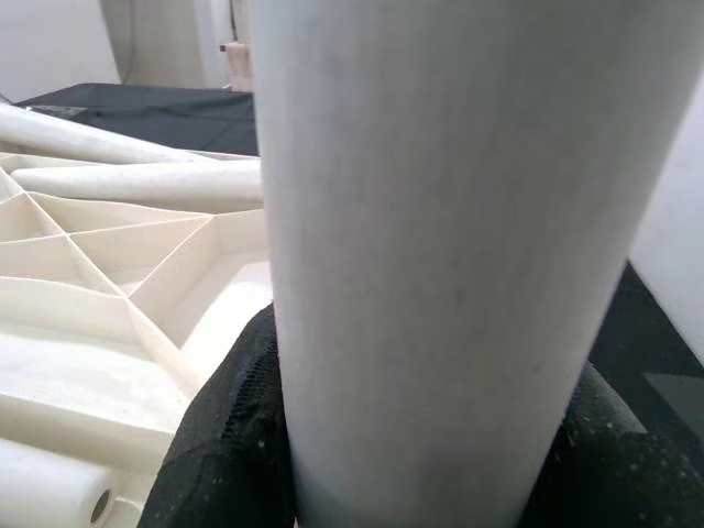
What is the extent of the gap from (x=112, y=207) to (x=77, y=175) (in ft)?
0.194

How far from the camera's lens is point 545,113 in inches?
1.59

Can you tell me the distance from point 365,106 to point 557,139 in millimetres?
18

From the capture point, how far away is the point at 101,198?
325 mm

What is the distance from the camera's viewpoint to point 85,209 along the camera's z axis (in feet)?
1.003

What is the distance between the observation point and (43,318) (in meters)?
0.234

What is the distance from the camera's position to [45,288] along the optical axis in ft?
0.772

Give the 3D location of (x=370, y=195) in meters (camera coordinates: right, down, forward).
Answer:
(0.002, -0.007, 0.046)

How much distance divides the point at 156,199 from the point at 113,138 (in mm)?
79

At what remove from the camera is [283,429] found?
0.199ft

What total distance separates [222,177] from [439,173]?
1.049ft

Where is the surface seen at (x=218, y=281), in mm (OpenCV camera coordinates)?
(-79, 13, 271)

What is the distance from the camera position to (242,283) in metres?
0.270

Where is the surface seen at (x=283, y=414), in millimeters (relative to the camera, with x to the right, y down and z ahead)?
(-9, 21, 61)

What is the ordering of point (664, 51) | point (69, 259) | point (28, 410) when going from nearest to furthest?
point (664, 51)
point (28, 410)
point (69, 259)

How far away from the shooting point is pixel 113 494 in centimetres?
15.8

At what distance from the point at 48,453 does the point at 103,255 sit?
0.438ft

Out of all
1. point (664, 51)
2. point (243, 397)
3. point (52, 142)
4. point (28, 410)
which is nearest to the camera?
point (664, 51)

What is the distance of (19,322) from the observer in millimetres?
234

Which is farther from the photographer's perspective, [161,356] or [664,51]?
[161,356]

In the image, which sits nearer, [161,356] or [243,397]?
[243,397]

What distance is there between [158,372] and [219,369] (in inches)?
6.01

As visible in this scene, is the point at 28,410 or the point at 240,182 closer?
the point at 28,410
